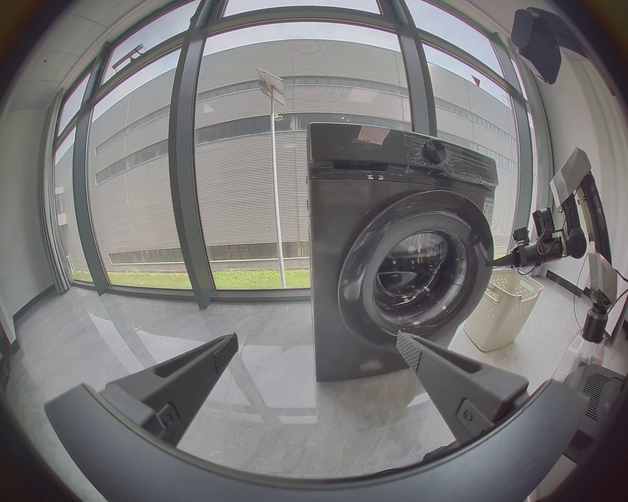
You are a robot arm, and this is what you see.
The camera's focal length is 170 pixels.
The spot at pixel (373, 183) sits 0.34 metres from the camera.
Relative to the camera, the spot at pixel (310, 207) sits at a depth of 0.35 metres.
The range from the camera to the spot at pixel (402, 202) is 0.35 metres.
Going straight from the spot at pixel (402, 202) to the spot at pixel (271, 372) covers 0.78 metres.
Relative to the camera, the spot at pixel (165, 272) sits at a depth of 1.07 metres.
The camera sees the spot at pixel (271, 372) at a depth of 0.61 metres.
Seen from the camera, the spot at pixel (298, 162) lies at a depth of 0.91 metres.
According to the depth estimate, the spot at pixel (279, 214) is 1.00 metres from the camera.
